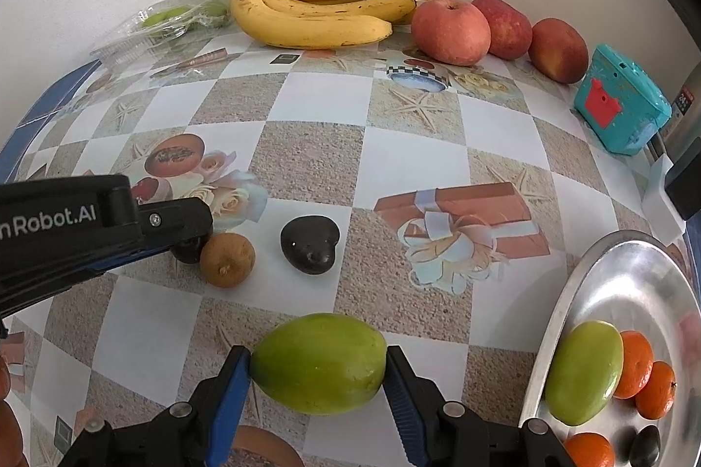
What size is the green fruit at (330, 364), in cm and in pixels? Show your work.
Physical size ≈ 4.9 cm
Edges: (251, 356), (384, 371)
Size in the image = √((384 − 251)² + (371 − 356)²) = 134 px
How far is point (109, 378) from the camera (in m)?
0.14
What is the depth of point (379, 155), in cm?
16.3
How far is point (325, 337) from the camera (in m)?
0.10
